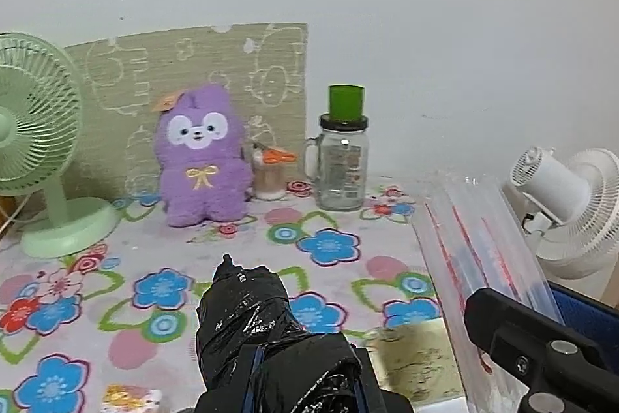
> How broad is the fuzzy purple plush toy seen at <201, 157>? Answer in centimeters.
13.3 centimeters
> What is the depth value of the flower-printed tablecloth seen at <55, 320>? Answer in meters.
0.400 meters
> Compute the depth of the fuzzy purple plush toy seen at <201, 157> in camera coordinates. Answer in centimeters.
55.9 centimeters
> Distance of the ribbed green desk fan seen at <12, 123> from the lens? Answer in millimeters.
367 millimeters
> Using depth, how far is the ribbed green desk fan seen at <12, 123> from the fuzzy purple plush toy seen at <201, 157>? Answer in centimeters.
27.5 centimeters
